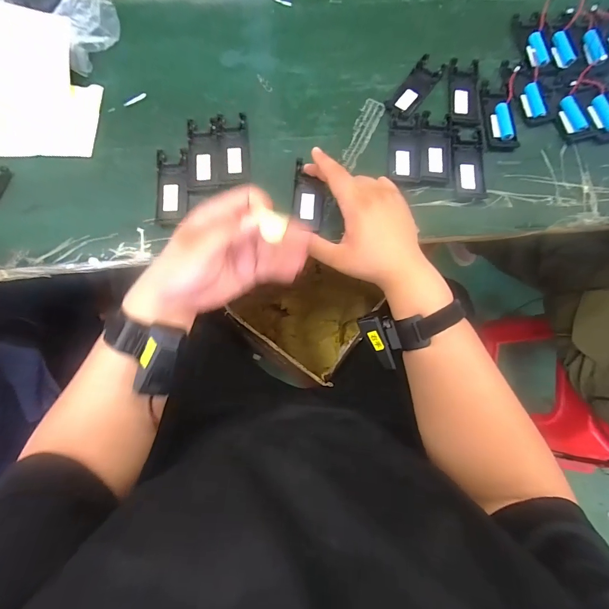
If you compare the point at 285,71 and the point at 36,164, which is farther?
the point at 285,71

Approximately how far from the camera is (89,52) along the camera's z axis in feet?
1.512

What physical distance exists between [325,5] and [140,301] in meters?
0.502

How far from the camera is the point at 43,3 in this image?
1.485 ft

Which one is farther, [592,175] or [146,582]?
[592,175]

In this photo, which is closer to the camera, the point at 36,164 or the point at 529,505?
the point at 529,505

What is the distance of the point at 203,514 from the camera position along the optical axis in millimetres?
253

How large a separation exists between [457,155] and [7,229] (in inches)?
22.39

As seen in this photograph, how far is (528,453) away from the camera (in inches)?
13.43

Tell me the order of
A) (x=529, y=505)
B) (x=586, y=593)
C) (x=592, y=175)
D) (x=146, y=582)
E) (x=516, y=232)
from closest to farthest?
1. (x=146, y=582)
2. (x=586, y=593)
3. (x=529, y=505)
4. (x=516, y=232)
5. (x=592, y=175)

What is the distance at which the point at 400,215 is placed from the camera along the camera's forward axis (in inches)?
15.33

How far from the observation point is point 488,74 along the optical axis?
1.599ft

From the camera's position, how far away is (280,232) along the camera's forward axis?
0.307m

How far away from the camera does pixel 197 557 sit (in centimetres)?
21.8

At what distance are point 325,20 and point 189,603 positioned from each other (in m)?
0.663

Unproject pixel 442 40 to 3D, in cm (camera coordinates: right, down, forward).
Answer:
(20.2, -38.5, 50.9)

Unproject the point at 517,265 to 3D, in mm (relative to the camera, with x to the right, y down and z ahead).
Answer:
(477, -87, 780)

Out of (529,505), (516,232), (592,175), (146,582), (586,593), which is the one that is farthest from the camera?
(592,175)

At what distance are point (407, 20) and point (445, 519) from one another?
2.074ft

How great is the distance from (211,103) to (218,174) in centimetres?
10.5

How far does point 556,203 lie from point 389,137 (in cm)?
22.9

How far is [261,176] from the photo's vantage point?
17.48 inches

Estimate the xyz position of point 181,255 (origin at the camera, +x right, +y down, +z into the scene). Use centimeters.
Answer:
(-11.0, -4.3, 30.9)
